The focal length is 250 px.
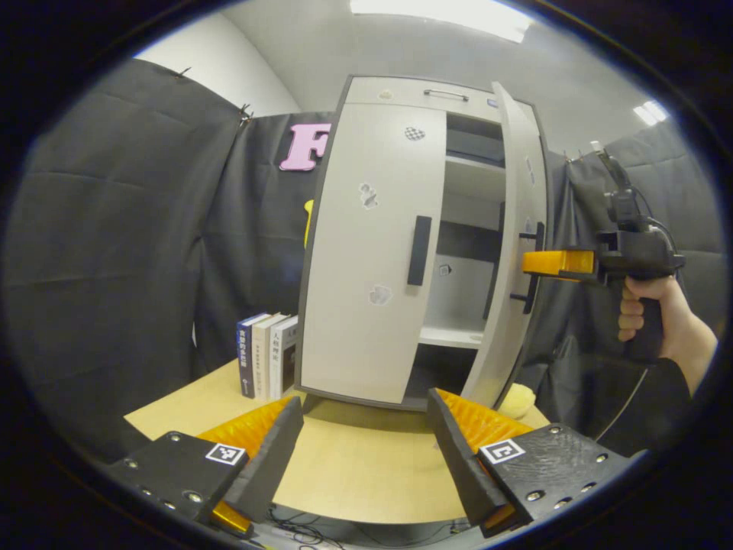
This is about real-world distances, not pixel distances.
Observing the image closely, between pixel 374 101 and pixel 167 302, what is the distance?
1.073 m

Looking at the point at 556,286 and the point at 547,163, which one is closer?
the point at 547,163

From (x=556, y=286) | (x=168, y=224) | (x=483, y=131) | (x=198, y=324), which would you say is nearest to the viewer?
(x=483, y=131)

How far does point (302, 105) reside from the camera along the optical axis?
6.214ft

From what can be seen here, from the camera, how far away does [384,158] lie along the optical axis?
1.557 feet

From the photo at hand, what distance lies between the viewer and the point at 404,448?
1.607 feet

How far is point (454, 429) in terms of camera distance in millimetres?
91

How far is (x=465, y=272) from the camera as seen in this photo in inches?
30.45

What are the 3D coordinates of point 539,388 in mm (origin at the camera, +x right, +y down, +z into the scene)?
(879, 645, 872)

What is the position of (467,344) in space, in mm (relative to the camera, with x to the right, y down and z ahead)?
(255, 196, 554)

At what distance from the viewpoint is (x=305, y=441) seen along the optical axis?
1.562ft

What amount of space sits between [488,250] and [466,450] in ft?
2.625

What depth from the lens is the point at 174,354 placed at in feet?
2.462

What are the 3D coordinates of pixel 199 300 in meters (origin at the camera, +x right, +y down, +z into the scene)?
(-0.780, 0.133, 0.944)

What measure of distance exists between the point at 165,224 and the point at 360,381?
960mm

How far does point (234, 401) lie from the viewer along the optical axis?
571 millimetres

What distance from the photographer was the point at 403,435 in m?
0.550

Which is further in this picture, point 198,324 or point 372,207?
point 198,324

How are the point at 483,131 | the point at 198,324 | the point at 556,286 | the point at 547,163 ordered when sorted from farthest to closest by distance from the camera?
the point at 198,324
the point at 556,286
the point at 483,131
the point at 547,163

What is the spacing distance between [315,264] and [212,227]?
78.1cm

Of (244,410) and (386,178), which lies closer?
(386,178)

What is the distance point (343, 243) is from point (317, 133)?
33.61 inches

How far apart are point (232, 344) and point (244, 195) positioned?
808mm
